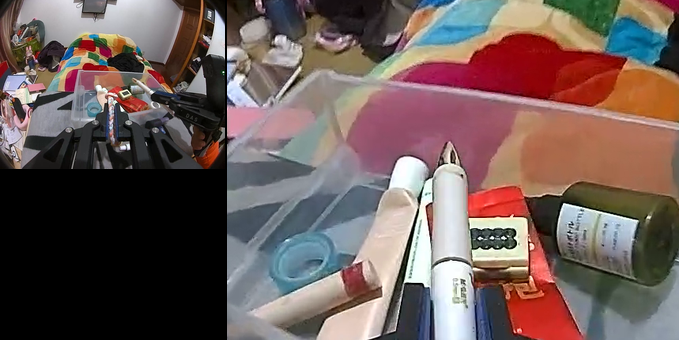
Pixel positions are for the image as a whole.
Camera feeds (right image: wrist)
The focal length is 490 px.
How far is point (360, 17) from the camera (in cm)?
98.6
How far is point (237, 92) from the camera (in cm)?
82.0
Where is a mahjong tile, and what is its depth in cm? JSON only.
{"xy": [496, 241], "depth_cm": 22.2}
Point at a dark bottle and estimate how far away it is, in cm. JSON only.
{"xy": [618, 233], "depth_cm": 20.0}
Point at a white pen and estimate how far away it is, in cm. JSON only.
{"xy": [452, 288], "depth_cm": 11.8}
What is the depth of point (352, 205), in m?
0.307
